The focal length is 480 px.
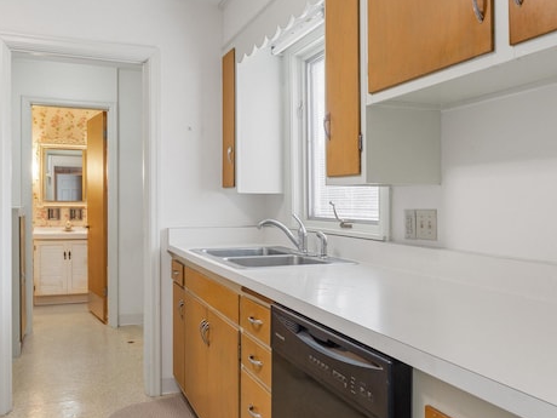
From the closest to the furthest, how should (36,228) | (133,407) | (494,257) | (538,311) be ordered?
(538,311) < (494,257) < (133,407) < (36,228)

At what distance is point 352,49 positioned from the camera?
1661mm

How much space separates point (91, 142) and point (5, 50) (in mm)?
2248

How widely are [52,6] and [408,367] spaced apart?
8.99 ft

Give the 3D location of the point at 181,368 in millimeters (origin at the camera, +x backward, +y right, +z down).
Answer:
(-2729, -553, 903)

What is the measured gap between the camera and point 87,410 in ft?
8.71

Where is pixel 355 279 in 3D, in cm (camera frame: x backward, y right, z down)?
(-168, 26, 24)

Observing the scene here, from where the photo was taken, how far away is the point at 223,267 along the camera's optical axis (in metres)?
1.93

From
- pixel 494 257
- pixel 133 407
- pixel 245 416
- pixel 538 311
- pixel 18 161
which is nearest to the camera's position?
pixel 538 311

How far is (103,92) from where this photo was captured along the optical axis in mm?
4357

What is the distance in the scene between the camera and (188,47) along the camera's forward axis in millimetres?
3009

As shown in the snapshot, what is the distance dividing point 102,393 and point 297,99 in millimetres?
2111

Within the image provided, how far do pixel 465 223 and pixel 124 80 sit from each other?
3671 mm

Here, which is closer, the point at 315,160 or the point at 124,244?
the point at 315,160

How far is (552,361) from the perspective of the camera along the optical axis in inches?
33.2

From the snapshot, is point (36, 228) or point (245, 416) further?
point (36, 228)

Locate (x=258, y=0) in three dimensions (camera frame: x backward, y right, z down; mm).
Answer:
(-2478, -105, -1081)

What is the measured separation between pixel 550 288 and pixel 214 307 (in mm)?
1271

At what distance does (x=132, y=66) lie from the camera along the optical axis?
9.99 feet

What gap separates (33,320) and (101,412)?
2.40 meters

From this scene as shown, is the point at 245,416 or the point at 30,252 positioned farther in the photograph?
the point at 30,252

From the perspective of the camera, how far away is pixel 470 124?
1.61m

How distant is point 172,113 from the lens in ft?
9.72
